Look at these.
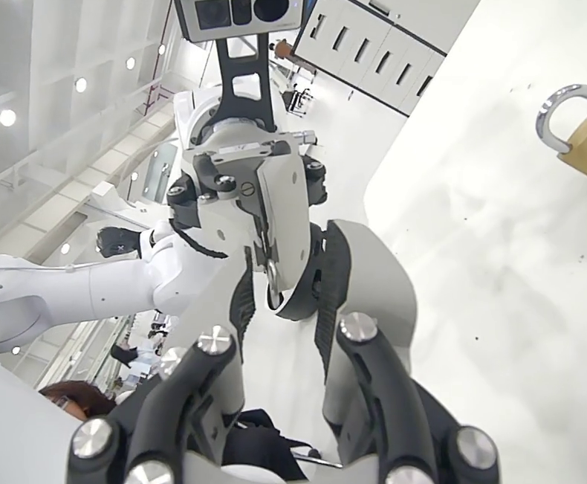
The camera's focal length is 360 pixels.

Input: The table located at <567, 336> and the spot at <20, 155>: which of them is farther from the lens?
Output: the spot at <20, 155>
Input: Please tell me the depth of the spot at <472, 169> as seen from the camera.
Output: about 36cm
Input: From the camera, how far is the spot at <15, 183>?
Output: about 398cm
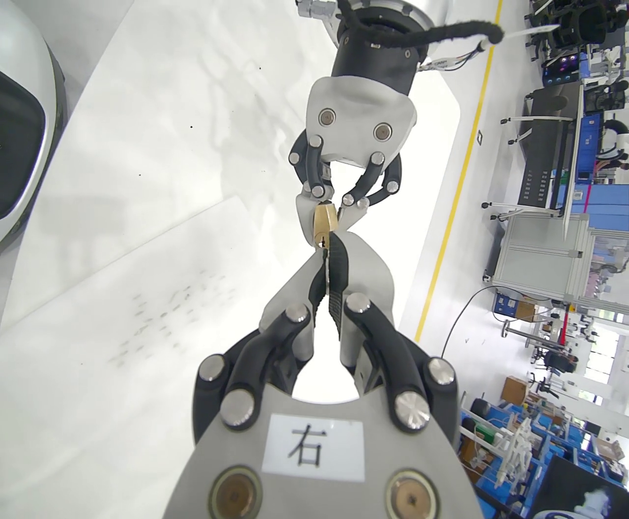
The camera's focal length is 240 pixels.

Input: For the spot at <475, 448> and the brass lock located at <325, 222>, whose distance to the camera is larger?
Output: the spot at <475, 448>
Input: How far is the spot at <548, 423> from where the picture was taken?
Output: about 416cm
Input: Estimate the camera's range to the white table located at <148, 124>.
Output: about 23cm
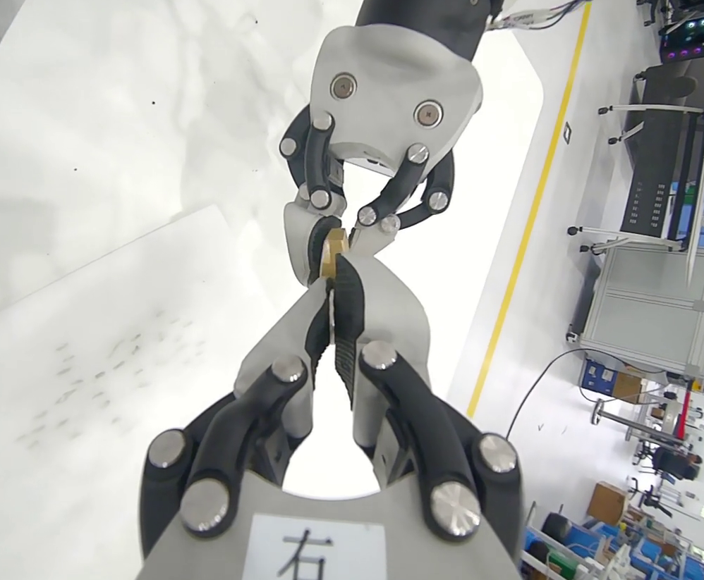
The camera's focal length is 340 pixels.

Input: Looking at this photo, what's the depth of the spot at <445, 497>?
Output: about 6cm
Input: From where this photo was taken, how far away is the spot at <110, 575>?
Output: about 26cm
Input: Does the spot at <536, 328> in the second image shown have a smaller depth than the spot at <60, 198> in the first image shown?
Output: yes
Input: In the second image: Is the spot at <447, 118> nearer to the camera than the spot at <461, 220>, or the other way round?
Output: the spot at <447, 118>
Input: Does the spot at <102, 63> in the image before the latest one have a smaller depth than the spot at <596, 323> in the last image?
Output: yes
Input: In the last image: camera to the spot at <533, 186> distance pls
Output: about 215cm
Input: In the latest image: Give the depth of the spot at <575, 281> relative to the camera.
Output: about 283cm
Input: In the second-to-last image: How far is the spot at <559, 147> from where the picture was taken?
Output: about 228cm
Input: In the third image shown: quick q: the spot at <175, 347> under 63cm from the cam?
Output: yes
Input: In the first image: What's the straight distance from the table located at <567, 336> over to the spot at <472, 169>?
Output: about 20cm
